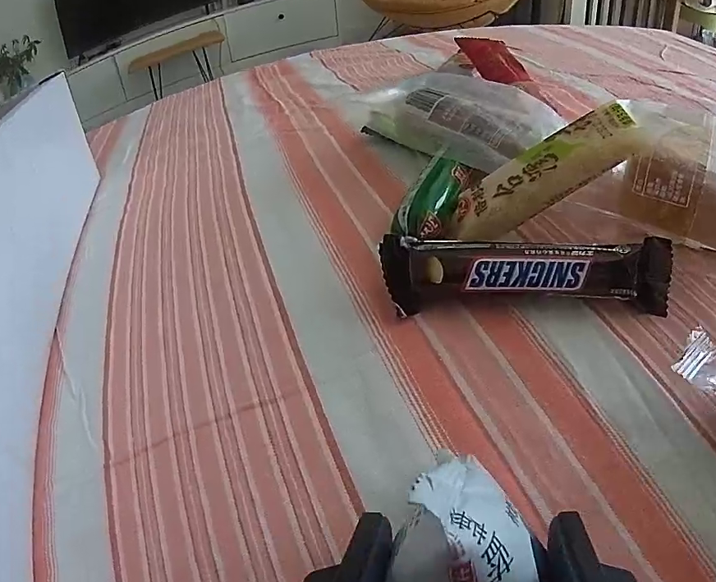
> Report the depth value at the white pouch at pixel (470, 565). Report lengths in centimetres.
8.7
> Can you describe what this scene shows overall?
A table with a striped cloth holds a group of packaged snacks, including a Snickers bar, a green packet and some clear bags. In the foreground, dark gripper fingers are around a white wrapped item with printed characters. A white cabinet and a small wooden bench are in the background.
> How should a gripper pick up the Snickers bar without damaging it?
Grip it gently across the middle of its narrow side and lift it level, so the bar isn't squashed or bent.
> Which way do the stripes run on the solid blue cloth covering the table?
The cloth isn't solid blue; it has reddish-pink and pale stripes that run from the near side toward the far side.
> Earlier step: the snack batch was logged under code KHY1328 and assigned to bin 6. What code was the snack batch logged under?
The snack batch was logged under code KHY1328.
